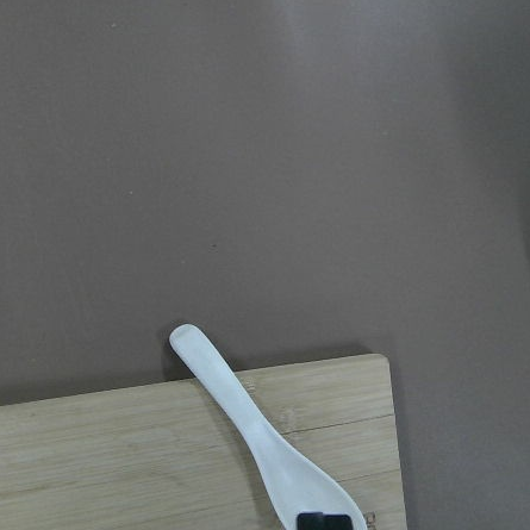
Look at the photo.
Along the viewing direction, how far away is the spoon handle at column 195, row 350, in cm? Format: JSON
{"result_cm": 28.7}
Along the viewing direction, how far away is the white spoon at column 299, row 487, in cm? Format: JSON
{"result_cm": 25.8}
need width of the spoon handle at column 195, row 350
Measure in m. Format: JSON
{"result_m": 0.015}
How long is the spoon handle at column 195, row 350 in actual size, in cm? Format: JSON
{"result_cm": 6.7}
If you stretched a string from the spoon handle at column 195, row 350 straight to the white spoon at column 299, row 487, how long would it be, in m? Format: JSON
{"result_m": 0.084}
